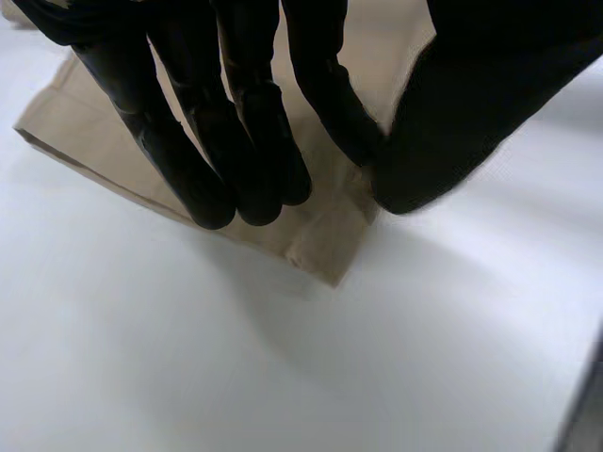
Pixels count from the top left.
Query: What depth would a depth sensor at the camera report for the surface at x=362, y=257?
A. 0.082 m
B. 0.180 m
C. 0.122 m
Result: B
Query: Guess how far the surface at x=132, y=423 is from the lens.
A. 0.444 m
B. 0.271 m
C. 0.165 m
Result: C
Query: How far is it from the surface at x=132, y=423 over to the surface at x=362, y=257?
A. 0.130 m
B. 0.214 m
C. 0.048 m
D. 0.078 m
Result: A
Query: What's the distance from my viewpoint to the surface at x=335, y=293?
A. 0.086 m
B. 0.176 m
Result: B
